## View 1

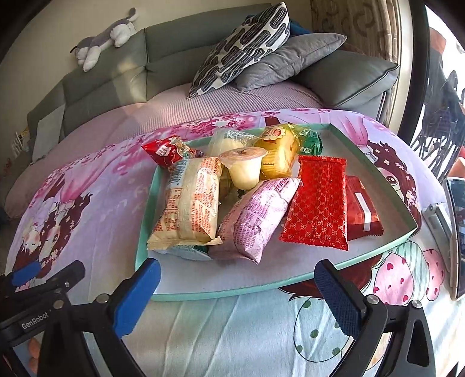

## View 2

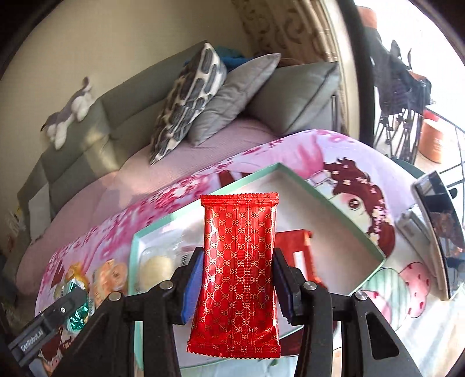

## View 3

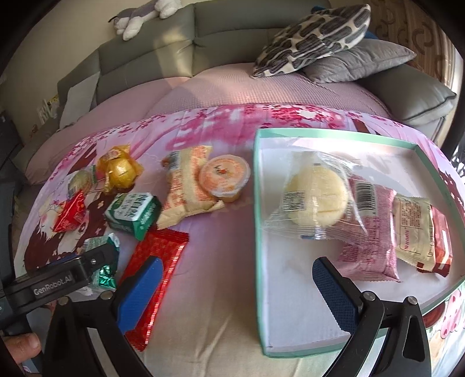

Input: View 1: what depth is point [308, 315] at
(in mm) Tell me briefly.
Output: That's 115 mm.
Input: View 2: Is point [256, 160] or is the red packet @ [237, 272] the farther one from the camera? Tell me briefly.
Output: Probably point [256, 160].
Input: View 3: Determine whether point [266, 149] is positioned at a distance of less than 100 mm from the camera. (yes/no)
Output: no
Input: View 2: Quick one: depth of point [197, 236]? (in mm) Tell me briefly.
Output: It's roughly 268 mm from the lens.
